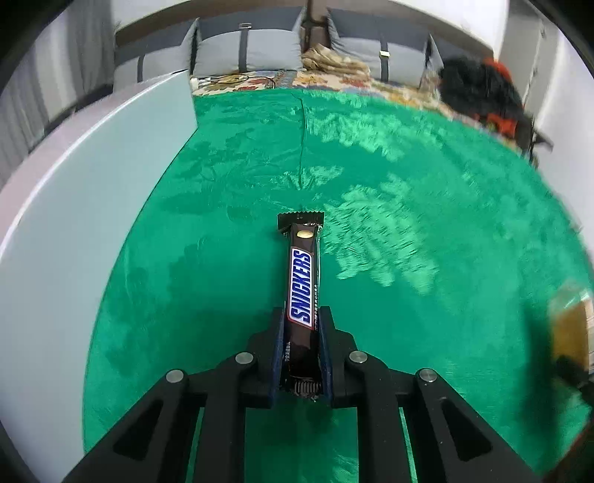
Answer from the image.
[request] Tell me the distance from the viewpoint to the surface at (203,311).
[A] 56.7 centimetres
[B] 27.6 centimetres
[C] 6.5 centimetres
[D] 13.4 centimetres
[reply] [D] 13.4 centimetres
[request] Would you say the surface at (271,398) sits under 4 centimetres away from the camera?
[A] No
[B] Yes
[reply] [A] No
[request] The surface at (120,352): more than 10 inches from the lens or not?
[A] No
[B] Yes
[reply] [A] No
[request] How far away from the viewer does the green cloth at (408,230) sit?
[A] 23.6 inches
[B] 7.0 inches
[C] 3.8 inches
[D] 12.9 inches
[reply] [B] 7.0 inches
